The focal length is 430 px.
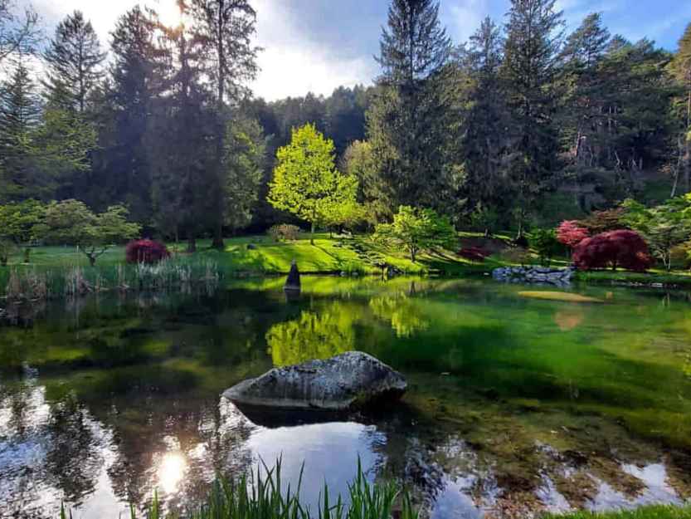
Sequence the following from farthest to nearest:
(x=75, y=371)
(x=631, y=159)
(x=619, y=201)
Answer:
(x=631, y=159) > (x=619, y=201) > (x=75, y=371)

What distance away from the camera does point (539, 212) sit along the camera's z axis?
39576 mm

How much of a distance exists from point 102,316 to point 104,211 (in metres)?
24.1

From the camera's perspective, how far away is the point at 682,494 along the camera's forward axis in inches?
192

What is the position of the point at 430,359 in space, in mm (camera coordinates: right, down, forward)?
(1962, 2300, 10088)

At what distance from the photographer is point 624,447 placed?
5.99m

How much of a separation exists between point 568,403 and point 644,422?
1.08 meters

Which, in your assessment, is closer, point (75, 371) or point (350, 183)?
point (75, 371)

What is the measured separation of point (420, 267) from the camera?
31807mm

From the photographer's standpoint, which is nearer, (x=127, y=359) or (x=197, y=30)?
(x=127, y=359)

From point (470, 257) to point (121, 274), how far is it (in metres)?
24.7

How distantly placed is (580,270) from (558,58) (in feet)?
83.7

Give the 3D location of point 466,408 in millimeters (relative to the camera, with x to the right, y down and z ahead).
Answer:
(1992, 2466, 7235)

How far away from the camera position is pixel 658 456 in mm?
5741

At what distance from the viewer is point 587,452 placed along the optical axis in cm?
582

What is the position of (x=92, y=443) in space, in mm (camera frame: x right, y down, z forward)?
(-3452, 2499, 5764)

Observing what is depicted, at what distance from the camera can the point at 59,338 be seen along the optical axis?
453 inches

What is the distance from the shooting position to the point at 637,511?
394 cm

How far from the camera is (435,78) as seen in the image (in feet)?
123

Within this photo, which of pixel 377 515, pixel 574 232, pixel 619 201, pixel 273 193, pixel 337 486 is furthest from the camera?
pixel 619 201

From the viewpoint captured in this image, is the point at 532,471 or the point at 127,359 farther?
the point at 127,359

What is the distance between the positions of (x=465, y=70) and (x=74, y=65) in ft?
121

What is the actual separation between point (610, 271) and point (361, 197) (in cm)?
2444
